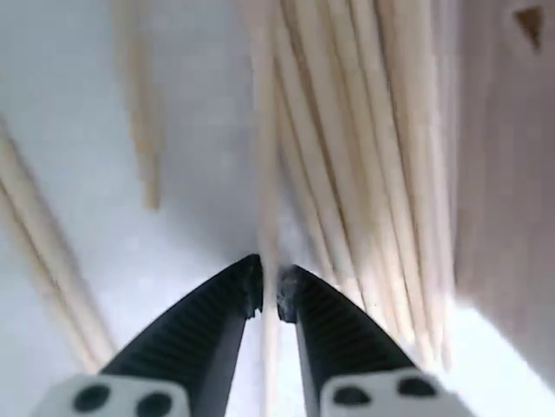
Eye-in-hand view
Taking depth into account, the chopstick at (264, 216) and the surface at (460, 44) are seventy-four millimetres apart.
The z-distance from the camera to the chopstick at (264, 216) is one hundred twenty-four millimetres.
Measured from the camera, the closer of the surface at (372, 393) and the surface at (42, 42) is the surface at (372, 393).
By my estimate, the surface at (282, 24) is one hundred five millimetres from the camera.
